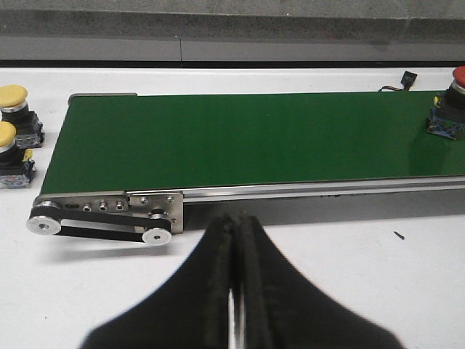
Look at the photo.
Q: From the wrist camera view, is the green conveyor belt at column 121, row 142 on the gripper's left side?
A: yep
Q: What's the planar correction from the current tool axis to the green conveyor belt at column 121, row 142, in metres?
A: 0.115 metres left and 0.044 metres down
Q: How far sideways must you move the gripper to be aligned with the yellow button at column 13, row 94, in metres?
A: 0.249 metres left
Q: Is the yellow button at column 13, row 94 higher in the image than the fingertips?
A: yep
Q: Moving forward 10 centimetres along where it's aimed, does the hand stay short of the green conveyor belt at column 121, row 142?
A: yep
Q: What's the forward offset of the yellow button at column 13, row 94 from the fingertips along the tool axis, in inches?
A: ~12.7 inches
